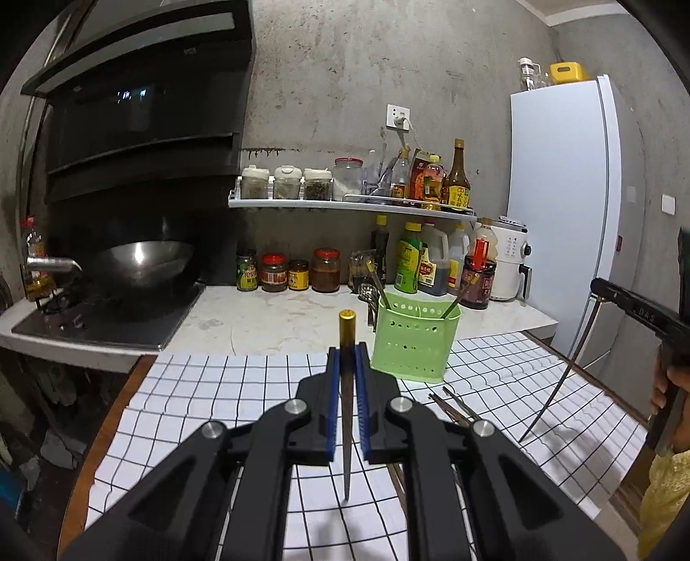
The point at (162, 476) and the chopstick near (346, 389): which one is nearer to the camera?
The point at (162, 476)

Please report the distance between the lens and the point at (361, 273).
34.4 inches

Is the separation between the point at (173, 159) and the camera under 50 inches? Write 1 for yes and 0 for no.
1

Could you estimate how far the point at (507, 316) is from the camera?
30.0 inches

